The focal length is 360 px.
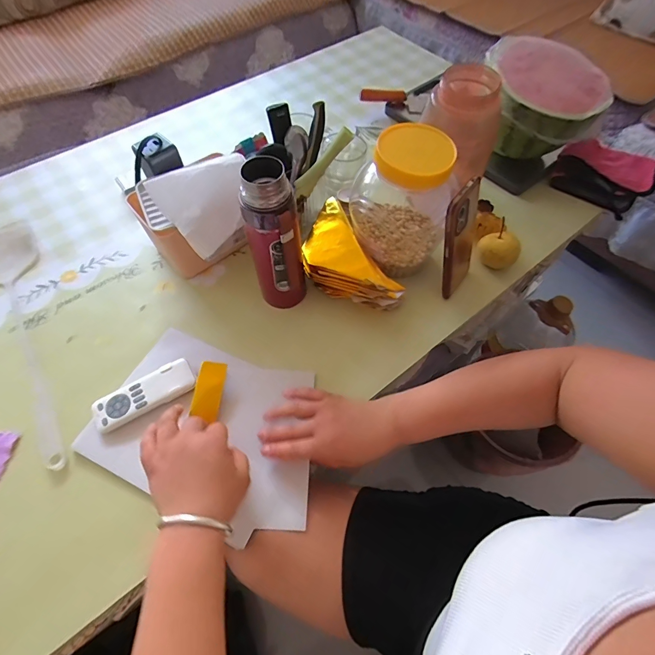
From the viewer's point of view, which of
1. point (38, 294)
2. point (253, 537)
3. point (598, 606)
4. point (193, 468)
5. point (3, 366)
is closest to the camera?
point (598, 606)

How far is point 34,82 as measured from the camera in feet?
3.153

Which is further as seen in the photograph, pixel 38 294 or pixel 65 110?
pixel 65 110

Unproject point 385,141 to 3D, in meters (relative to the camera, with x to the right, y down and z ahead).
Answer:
(0.069, -0.220, 0.430)

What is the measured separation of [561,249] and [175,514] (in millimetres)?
697

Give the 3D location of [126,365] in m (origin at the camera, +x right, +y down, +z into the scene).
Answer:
(-0.280, 0.053, 0.507)

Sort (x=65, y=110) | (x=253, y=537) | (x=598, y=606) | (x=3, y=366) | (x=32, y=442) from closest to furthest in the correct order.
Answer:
1. (x=598, y=606)
2. (x=253, y=537)
3. (x=32, y=442)
4. (x=3, y=366)
5. (x=65, y=110)

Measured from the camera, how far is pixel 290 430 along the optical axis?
42.1cm

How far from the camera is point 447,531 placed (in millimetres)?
489

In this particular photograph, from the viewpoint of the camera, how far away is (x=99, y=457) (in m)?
0.436

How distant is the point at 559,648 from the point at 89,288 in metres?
0.673

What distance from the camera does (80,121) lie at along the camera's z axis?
3.389 feet

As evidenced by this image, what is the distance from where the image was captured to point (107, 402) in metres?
0.460

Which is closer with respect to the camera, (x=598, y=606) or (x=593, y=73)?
(x=598, y=606)

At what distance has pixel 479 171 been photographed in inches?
22.60

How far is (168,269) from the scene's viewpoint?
58.2cm

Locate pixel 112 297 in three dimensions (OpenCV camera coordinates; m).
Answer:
(-0.332, -0.047, 0.562)

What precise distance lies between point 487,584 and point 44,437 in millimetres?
511

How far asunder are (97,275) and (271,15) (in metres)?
1.105

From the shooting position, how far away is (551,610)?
0.243 metres

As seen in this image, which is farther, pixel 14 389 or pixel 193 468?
pixel 14 389

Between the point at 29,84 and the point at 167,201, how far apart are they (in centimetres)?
90.0

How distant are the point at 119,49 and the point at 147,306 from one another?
99.3cm
